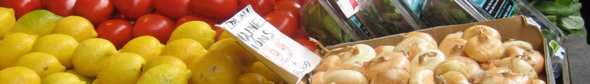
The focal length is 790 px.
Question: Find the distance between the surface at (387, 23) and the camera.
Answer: I'd estimate 1.23 meters.

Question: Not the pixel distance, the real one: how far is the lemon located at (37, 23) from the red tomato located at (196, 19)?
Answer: About 0.26 meters, straight-line.

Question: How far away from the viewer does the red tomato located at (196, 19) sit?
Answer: Its depth is about 1.33 meters.

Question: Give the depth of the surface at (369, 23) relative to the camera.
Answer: Estimated at 1.23 meters.

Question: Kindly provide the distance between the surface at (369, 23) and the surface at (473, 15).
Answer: That's roughly 0.16 meters.

